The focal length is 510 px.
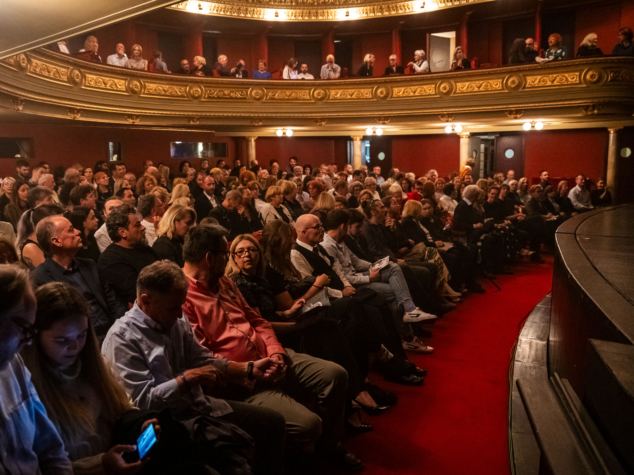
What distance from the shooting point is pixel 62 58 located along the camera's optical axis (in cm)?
909

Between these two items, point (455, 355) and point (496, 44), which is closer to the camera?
point (455, 355)

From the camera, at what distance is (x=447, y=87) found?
12.5 meters

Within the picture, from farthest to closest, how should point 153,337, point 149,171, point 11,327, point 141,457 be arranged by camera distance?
point 149,171
point 153,337
point 141,457
point 11,327

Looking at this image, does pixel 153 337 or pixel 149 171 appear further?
pixel 149 171

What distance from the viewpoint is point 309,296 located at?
330 cm

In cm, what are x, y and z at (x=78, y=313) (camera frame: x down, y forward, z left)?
(24, 156, 74)

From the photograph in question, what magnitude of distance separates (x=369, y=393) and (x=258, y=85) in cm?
1106

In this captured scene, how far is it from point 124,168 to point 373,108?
6847mm

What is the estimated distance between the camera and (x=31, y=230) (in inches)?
142

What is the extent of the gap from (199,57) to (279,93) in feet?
7.14

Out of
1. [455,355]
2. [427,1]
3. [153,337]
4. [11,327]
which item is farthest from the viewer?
[427,1]

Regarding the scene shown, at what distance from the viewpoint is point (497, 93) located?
39.3 ft

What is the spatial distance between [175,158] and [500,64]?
364 inches

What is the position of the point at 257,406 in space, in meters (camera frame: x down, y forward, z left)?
(0.75, 2.25, 0.26)

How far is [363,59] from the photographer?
15.9 metres

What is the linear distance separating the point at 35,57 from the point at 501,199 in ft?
26.0

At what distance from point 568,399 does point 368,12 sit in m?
14.7

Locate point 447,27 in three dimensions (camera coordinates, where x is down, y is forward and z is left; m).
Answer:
(-6.02, 14.92, -3.73)

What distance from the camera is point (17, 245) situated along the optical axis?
359 centimetres

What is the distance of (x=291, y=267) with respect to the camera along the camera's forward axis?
11.5ft

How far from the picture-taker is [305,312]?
122 inches

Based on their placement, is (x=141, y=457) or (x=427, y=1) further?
(x=427, y=1)
